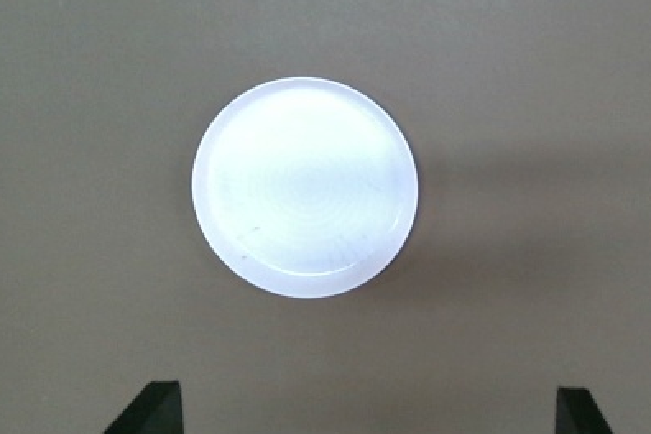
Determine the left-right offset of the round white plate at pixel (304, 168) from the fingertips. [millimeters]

Seen from the wrist camera, the round white plate at pixel (304, 168) is offset from the fingertips by 79 mm to the left.

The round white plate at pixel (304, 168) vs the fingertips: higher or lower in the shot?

In the shot, the round white plate at pixel (304, 168) appears higher than the fingertips.

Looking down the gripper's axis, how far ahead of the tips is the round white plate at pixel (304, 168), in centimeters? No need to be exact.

The fingertips would come level with the round white plate at pixel (304, 168) after a forward move of 37 cm.

